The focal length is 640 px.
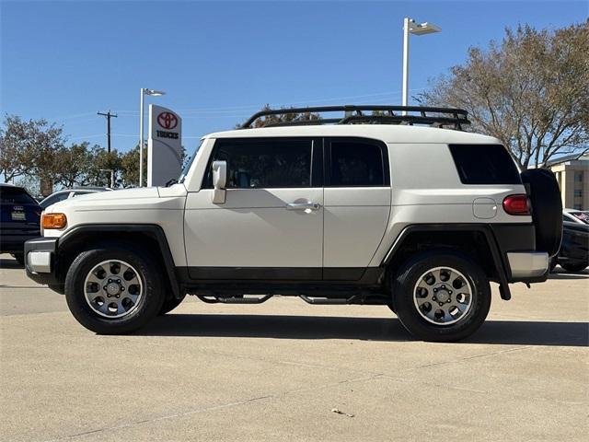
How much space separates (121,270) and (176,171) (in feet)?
47.7

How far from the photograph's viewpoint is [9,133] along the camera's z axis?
42.6 metres

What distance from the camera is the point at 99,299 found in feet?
20.9

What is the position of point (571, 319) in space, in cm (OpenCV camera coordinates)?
(351, 124, 809)

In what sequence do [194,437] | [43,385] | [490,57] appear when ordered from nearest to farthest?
[194,437] → [43,385] → [490,57]

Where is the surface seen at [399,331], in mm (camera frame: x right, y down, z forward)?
(1147, 1197, 6945)

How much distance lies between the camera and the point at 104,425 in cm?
386

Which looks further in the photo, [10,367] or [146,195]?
[146,195]

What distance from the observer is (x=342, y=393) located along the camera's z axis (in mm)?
4547

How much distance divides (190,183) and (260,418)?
2.96 m

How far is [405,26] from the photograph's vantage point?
16.4 metres

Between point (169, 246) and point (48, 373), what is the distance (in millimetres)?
1740

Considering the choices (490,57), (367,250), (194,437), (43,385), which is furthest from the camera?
(490,57)

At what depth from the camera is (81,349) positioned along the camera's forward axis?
19.0ft

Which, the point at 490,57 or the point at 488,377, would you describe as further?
the point at 490,57

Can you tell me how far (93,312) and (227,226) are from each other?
159 cm

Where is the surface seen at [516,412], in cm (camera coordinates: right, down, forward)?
(146, 126, 420)

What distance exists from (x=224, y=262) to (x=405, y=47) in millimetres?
11611

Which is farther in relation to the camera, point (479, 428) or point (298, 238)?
point (298, 238)

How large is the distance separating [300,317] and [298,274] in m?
1.76

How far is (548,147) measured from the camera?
1061 inches

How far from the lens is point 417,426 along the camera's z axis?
3.92m

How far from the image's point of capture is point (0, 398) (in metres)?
4.38
